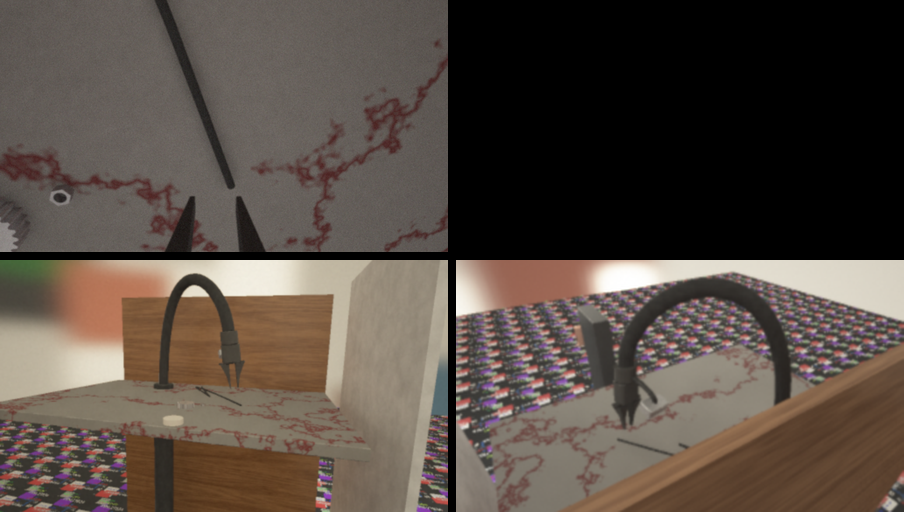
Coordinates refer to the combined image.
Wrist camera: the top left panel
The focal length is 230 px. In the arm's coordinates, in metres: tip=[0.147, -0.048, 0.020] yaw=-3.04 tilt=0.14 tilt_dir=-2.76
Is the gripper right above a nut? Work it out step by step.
Nut: pixel (60, 198)
Going straight down, the gripper lands at: (205, 153)
Error right in the image ~ -0.108 m
Error up in the image ~ -0.028 m
Image right, in the arm's axes = (cos(yaw), sin(yaw)) = (cos(-3.04), sin(-3.04)) = (-0.995, -0.101)
Image up, in the arm's axes = (-sin(yaw), cos(yaw)) = (0.101, -0.995)
Move = error right * image right + error up * image up = -0.108 * (-0.995, -0.101) + (-0.028) * (0.101, -0.995) = (0.105, 0.039) m
Goal = tip + move = (0.147, -0.048) + (0.105, 0.039) = (0.252, -0.009) m
Length of the move = sqrt(0.105**2 + 0.039**2) = 0.112 m
Lined up (within 0.02 m)? 0.112 >= 0.02, so no
